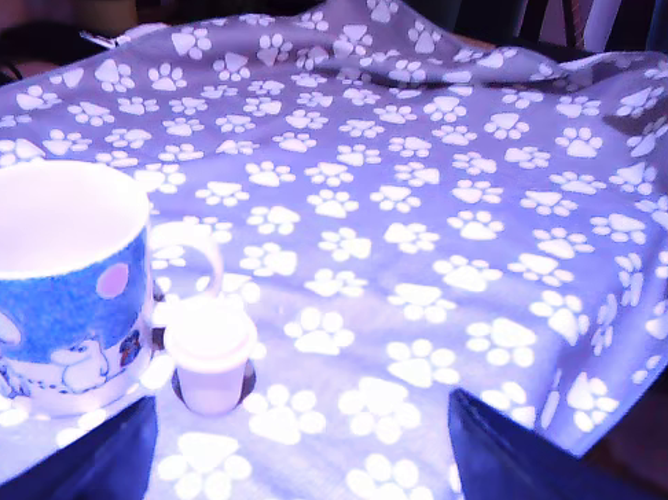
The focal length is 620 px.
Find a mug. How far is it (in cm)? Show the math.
Position in the image: (40, 247)
Edge pixels: (28, 164), (138, 381)
Apparent span = √((138 - 28)² + (381 - 164)²) = 243 px
True span ≈ 10.6 cm
Distance from the camera = focal length · true span / apparent span = 620 · 10.6 / 243 = 27.0 cm
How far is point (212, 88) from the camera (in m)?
0.547
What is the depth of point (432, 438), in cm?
25.8
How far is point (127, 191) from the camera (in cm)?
26.3
